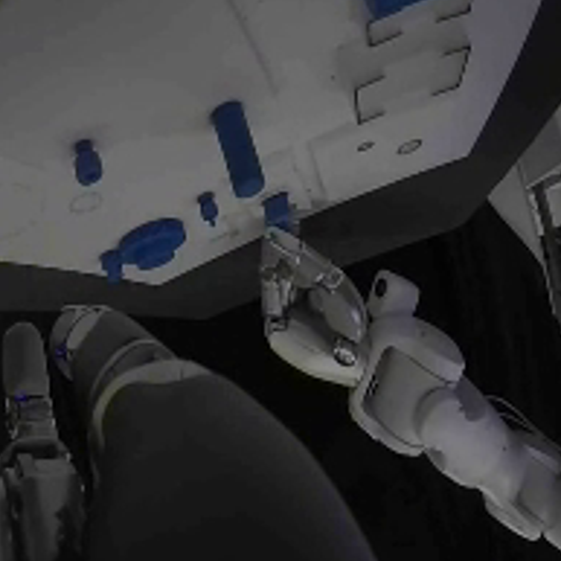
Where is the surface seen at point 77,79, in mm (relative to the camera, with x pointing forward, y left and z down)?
(128, 67, -63)

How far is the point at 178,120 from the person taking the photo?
18.3 centimetres

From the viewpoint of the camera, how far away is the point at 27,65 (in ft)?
0.36

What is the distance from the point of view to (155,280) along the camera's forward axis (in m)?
0.47

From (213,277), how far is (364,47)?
0.43 meters

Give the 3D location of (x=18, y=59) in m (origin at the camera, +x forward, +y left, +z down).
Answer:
(0.105, 0.076, -0.064)

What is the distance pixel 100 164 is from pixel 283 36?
0.10m

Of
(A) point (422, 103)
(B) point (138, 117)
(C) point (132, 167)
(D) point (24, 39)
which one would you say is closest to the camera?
(D) point (24, 39)

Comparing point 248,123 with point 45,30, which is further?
point 248,123

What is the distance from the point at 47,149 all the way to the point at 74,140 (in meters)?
0.01

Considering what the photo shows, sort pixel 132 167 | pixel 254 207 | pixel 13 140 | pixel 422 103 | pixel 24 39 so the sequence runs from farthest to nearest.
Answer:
1. pixel 254 207
2. pixel 422 103
3. pixel 132 167
4. pixel 13 140
5. pixel 24 39

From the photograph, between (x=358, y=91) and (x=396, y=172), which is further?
(x=396, y=172)

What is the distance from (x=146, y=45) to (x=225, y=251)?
32.7 centimetres

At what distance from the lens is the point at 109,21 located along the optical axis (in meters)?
0.12

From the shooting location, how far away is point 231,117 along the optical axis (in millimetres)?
190

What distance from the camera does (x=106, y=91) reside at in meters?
0.14

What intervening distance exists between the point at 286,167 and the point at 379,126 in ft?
0.24

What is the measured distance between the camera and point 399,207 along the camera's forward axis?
1.814ft

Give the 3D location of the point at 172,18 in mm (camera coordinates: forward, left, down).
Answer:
(130, 30, -75)

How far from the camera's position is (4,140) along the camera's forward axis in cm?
13.0

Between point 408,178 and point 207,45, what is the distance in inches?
13.42

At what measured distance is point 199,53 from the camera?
15.2 cm

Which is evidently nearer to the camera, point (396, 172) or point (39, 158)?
point (39, 158)
